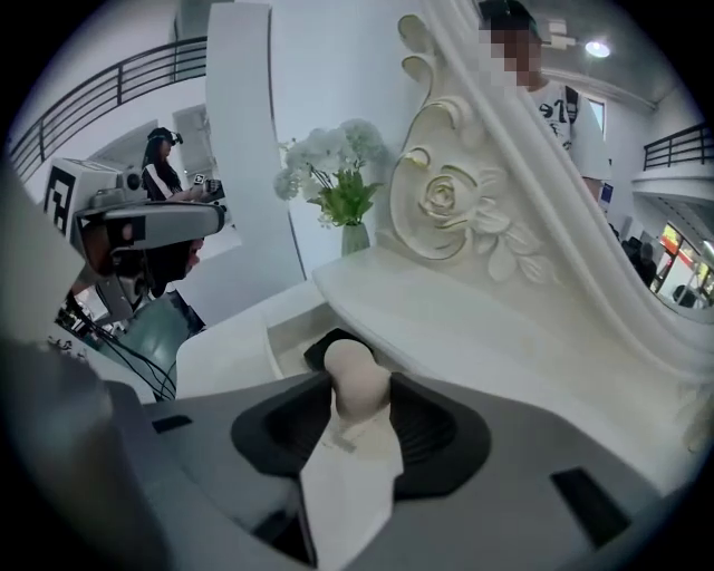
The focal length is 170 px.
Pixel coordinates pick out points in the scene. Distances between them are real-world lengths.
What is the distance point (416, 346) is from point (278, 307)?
0.269 m

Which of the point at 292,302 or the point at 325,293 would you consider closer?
the point at 325,293

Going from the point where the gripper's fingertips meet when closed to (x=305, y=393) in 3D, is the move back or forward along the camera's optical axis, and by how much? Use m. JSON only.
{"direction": "back", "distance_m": 0.031}

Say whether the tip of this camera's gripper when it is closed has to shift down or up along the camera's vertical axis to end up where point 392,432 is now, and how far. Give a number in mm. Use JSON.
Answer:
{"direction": "down", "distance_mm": 100}

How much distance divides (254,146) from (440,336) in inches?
32.54

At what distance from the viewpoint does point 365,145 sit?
0.545ft

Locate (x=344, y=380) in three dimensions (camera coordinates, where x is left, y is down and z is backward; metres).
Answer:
(0.010, 0.058, -0.100)

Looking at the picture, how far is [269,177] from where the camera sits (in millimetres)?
569

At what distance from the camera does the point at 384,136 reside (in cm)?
19.3

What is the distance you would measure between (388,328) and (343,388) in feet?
0.227

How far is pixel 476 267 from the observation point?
16.5 centimetres

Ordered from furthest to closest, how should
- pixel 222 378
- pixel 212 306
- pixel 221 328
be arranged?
pixel 212 306, pixel 221 328, pixel 222 378

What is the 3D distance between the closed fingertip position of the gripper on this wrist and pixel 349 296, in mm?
92

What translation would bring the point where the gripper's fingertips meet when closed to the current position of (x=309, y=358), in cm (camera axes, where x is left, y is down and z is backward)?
(5.0, 2.7, -7.6)

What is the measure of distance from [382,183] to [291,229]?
2.089 ft

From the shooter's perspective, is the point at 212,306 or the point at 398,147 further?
the point at 212,306

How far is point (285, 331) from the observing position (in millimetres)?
198

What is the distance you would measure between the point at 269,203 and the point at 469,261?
2.489ft

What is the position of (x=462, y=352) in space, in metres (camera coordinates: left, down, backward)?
(-0.085, 0.053, -0.122)

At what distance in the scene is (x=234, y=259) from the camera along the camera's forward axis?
2.098 feet

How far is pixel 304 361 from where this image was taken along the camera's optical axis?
0.669 ft

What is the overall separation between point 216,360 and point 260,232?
2.009 feet

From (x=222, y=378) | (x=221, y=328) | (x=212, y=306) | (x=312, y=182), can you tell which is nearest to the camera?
(x=312, y=182)

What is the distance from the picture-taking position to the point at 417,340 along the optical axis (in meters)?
0.136

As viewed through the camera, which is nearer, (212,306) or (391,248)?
(391,248)

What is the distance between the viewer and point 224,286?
0.657m

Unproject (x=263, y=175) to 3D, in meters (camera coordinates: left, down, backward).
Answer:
(0.385, -0.460, -0.551)
